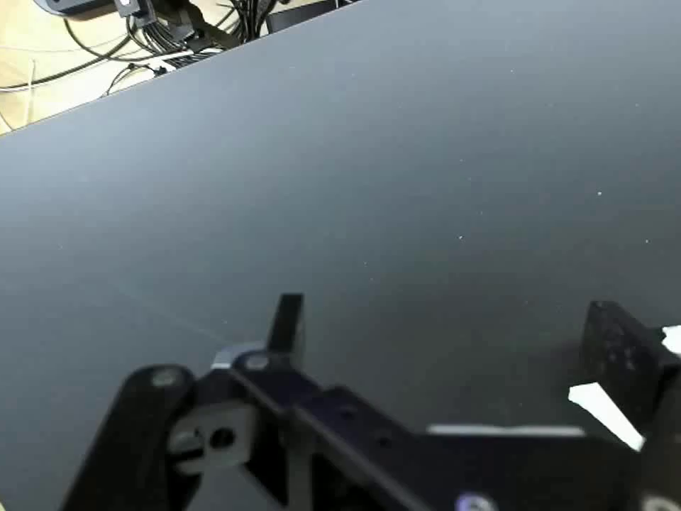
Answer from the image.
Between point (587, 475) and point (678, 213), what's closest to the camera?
Point (587, 475).
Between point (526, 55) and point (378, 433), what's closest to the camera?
Point (378, 433).
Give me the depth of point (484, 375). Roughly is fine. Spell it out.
Fifty centimetres.
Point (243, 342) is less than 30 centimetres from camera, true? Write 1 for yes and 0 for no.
0
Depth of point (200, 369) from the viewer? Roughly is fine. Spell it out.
Fifty-three centimetres.
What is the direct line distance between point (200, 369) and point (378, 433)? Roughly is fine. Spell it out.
Forty-eight centimetres.
